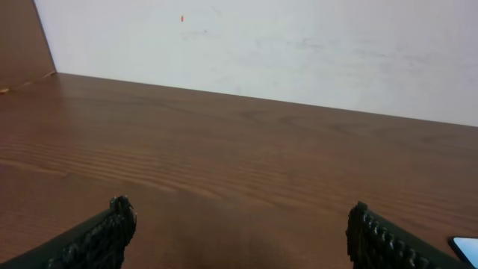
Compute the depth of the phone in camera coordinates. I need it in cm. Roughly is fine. 29 cm
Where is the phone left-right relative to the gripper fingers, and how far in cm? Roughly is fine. 27 cm right
